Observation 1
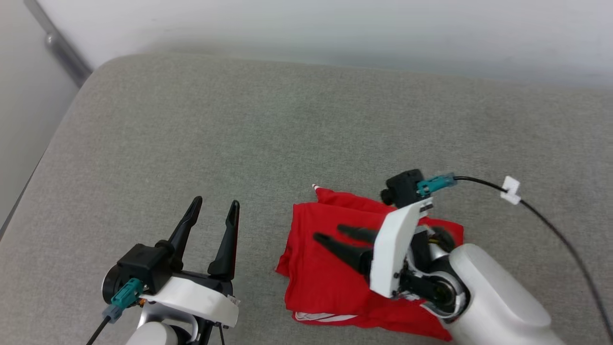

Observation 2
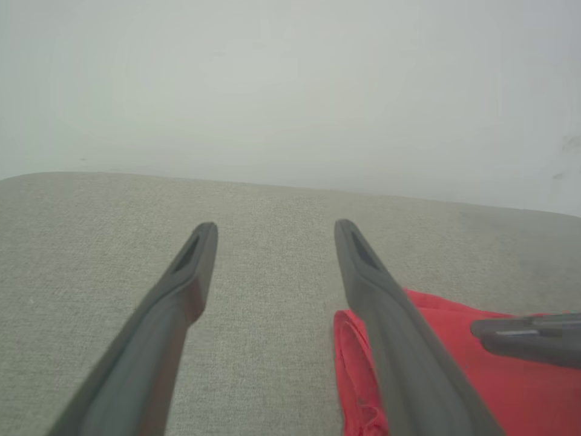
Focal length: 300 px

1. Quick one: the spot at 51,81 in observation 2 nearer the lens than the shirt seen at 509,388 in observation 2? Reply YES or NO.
NO.
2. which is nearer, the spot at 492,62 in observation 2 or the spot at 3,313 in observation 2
spot at 3,313 in observation 2
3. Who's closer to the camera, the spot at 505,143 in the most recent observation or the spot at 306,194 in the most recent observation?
spot at 306,194 in the most recent observation
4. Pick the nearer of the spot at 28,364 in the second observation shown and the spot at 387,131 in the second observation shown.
spot at 28,364 in the second observation shown
